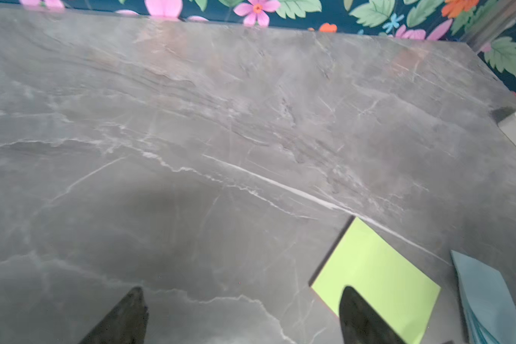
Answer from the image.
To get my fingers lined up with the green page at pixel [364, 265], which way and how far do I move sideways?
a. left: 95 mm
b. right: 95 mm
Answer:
b
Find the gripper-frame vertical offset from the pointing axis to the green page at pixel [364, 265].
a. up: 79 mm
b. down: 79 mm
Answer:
b
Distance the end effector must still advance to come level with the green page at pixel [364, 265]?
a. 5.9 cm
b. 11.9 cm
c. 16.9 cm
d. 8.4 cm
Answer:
d
